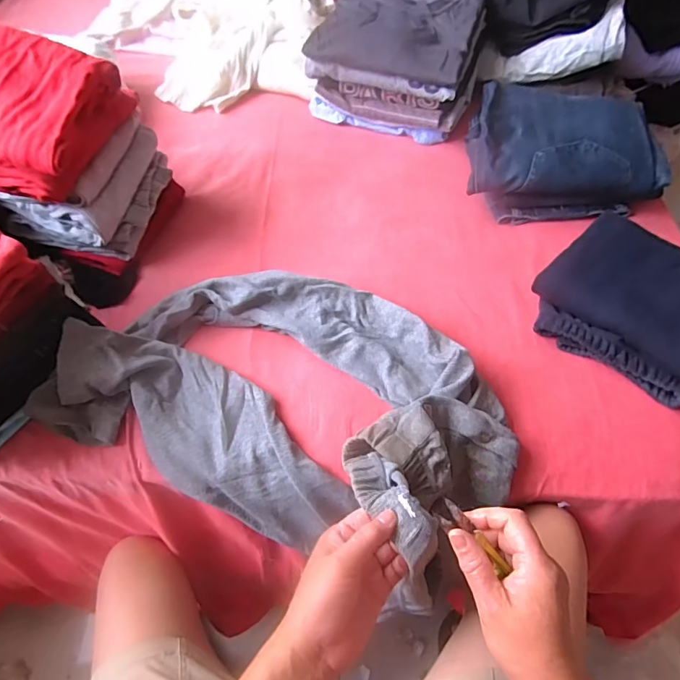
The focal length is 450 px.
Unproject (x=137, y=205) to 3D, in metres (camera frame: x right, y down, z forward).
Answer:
(-0.289, -0.190, 0.664)

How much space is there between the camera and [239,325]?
1.998 ft

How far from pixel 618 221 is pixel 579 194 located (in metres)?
0.088

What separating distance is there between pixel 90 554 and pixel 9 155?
51.7 cm

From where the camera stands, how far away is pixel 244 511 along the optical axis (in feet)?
1.715

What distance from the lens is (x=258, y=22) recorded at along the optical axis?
0.944 m

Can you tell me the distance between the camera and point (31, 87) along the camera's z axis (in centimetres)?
55.3

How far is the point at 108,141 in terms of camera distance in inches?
24.59

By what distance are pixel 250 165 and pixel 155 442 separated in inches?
20.41

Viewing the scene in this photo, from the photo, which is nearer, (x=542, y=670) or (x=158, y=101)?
(x=542, y=670)

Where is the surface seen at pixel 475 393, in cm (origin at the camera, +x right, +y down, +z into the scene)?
(15.6, 6.3, 51.1)

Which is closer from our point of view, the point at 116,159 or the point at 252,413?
the point at 252,413

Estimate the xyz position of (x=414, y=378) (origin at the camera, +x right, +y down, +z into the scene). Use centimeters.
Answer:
(9.3, 5.0, 56.0)

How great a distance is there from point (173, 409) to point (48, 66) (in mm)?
430

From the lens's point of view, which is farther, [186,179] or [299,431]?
[186,179]

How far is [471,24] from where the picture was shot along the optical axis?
79.7 cm

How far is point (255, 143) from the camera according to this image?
0.847 m

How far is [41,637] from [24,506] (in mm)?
563

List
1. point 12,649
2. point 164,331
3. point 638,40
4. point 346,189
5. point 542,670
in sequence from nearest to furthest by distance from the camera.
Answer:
point 542,670 < point 164,331 < point 346,189 < point 12,649 < point 638,40

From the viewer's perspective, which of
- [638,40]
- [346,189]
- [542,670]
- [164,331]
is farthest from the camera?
[638,40]

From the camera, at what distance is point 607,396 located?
0.550 meters

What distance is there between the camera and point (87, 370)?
1.711 feet

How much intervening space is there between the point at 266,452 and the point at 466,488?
0.229 metres
